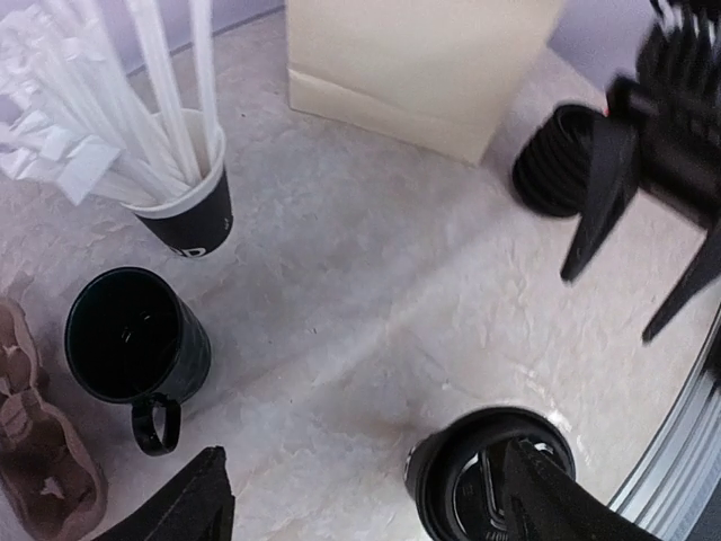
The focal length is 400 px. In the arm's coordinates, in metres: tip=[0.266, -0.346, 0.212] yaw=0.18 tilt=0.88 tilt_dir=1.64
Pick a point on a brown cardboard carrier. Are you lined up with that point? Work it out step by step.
Brown cardboard carrier: at (35, 441)
Going straight down, the gripper lands at: (332, 449)
Gap right in the picture ~ -0.245 m
Gap up in the picture ~ -0.021 m (measured parallel to the ground, though from here the point appears above the landing spot)
Picture right, in the arm's axes = (cos(yaw), sin(yaw)) = (cos(0.18), sin(0.18)) = (0.984, 0.179)
Picture up, in the arm's axes = (-sin(yaw), cos(yaw)) = (-0.179, 0.984)
Move = gap right * picture right + gap up * picture up = -0.245 * (0.984, 0.179) + (-0.021) * (-0.179, 0.984) = (-0.237, -0.065) m
New position = tip + move = (0.266, -0.346) + (-0.237, -0.065) = (0.029, -0.411) m
Length of the move = sqrt((-0.237)**2 + (-0.065)**2) = 0.246 m
Lined up (within 0.02 m)? 0.246 >= 0.02, so no
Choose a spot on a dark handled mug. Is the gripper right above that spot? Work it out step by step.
Dark handled mug: at (136, 337)
Going straight down, the gripper lands at: (332, 449)
Gap right in the picture ~ -0.161 m
Gap up in the picture ~ 0.078 m
Picture right, in the arm's axes = (cos(yaw), sin(yaw)) = (cos(0.18), sin(0.18)) = (0.984, 0.179)
Picture up, in the arm's axes = (-sin(yaw), cos(yaw)) = (-0.179, 0.984)
Move = gap right * picture right + gap up * picture up = -0.161 * (0.984, 0.179) + 0.078 * (-0.179, 0.984) = (-0.172, 0.048) m
New position = tip + move = (0.266, -0.346) + (-0.172, 0.048) = (0.094, -0.298) m
Length of the move = sqrt((-0.172)**2 + 0.048**2) = 0.179 m
Lined up (within 0.02 m)? 0.179 >= 0.02, so no
